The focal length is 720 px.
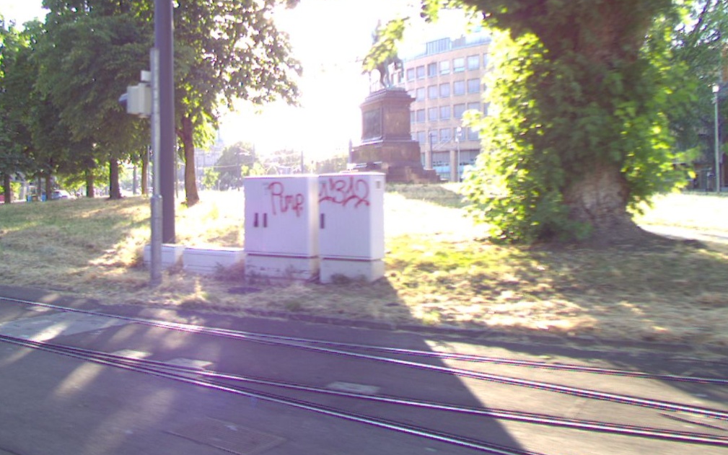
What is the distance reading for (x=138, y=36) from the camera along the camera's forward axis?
2464 cm

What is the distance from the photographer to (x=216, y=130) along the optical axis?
24.9m

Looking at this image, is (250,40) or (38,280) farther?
(250,40)

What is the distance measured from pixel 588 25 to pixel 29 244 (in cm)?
1110

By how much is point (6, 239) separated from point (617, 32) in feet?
41.7

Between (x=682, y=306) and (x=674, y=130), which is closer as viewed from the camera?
(x=682, y=306)

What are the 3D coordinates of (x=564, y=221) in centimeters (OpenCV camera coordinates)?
(263, -9, 1012)

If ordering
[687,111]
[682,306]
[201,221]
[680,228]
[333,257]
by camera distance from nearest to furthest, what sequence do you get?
[682,306]
[333,257]
[687,111]
[680,228]
[201,221]

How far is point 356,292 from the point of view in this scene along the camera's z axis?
878 cm

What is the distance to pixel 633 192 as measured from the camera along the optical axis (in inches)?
423

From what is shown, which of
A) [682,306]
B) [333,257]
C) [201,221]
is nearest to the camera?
[682,306]

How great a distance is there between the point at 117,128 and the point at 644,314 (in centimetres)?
2138

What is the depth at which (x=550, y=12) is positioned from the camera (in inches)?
401

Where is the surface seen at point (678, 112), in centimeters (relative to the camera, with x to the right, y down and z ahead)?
(414, -152, 1026)

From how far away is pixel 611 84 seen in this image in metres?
9.77

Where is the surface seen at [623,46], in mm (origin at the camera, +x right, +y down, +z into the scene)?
(3468, -2400, 10227)

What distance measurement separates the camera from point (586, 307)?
24.1 feet

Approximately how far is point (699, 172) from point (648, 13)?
2267 millimetres

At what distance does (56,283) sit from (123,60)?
14327mm

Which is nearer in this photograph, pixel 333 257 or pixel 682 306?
pixel 682 306

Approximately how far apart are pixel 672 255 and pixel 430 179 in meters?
35.5

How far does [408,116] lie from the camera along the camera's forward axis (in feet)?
148

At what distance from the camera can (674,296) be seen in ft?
25.3
